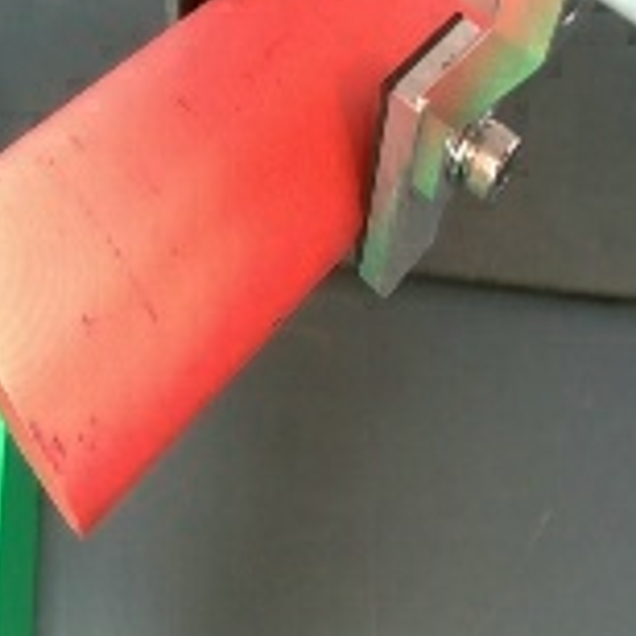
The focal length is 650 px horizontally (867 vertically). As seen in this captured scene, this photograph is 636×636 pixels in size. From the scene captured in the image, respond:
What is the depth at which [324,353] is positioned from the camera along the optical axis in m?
0.315

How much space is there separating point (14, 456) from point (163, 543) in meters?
0.066

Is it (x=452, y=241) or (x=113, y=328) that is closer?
(x=113, y=328)

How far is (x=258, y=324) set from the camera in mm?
126

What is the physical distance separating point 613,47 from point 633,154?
0.132 ft

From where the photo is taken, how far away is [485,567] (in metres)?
0.277

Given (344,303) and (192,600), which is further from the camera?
(344,303)

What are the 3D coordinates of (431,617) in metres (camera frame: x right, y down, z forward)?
(0.045, 0.089, 0.267)

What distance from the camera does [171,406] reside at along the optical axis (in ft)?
0.374

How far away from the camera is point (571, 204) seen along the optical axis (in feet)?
1.077

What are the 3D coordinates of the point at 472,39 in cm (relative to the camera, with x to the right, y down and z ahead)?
(2.7, -3.7, 11.7)

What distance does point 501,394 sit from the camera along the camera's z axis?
31.4cm

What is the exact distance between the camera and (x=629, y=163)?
32.4 centimetres

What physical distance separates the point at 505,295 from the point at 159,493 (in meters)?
0.187

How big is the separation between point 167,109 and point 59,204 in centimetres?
2.6

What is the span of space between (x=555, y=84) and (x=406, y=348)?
0.386 ft

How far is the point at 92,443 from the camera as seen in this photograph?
0.103m

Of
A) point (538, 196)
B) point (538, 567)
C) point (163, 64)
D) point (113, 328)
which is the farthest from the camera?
point (538, 196)

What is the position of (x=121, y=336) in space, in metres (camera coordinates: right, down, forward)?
(-0.033, 0.002, 0.105)

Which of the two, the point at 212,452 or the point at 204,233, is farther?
the point at 212,452

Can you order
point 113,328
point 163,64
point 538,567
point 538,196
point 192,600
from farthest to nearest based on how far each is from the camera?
point 538,196
point 538,567
point 192,600
point 163,64
point 113,328

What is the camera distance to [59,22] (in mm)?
299
